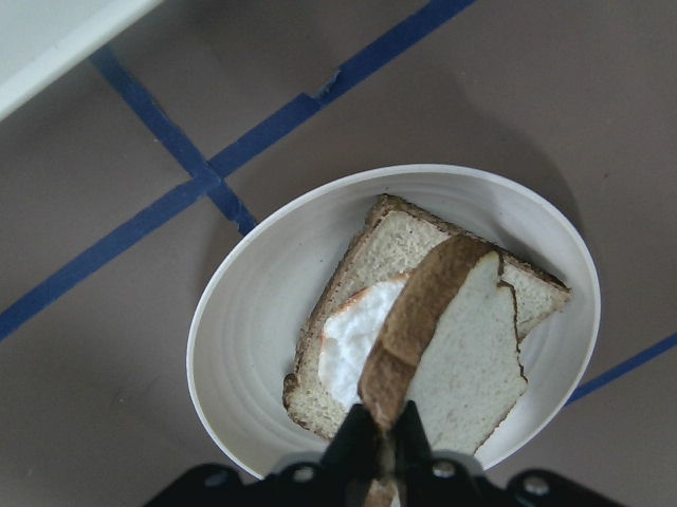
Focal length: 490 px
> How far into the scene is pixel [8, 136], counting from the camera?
0.190 m
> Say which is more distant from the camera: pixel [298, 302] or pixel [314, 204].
pixel [298, 302]
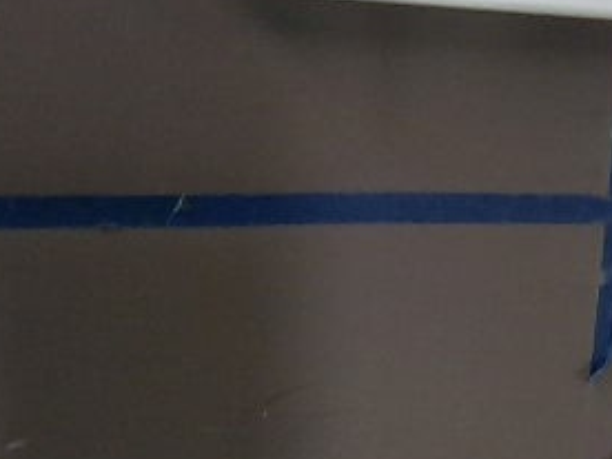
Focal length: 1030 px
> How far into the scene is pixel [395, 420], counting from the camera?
0.331 m
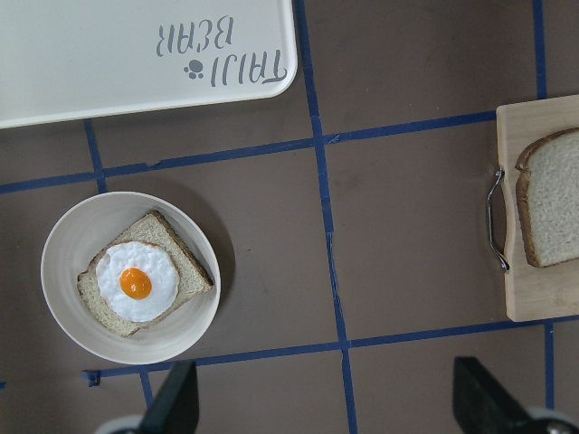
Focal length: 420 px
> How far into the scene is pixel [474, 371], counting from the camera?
0.132 m
